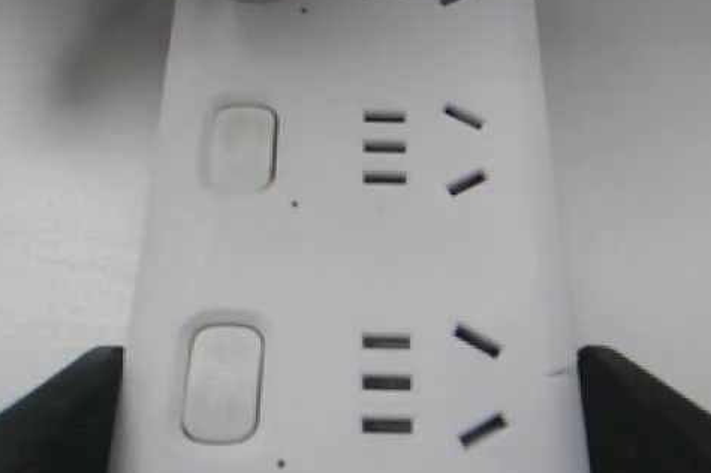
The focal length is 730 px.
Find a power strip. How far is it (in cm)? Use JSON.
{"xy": [322, 268], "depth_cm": 11.9}
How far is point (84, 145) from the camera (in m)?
0.165
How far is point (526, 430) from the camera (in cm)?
10.9
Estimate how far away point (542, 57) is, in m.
0.176
